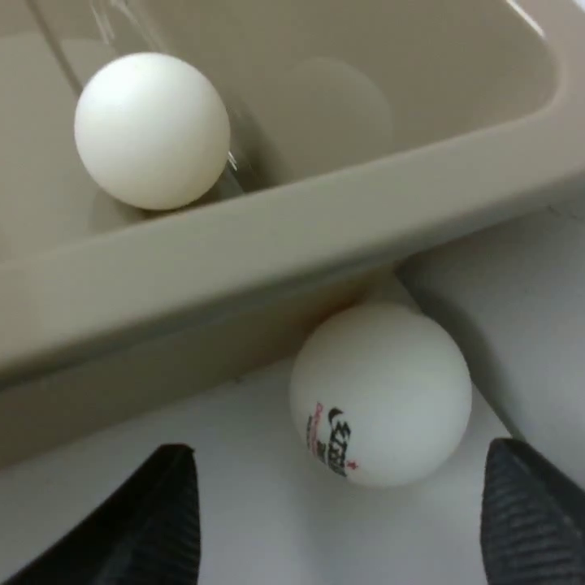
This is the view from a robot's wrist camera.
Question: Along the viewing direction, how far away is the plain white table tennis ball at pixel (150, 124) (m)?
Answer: Approx. 0.180 meters

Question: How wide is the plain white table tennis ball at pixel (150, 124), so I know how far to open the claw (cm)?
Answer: Approx. 3.9 centimeters

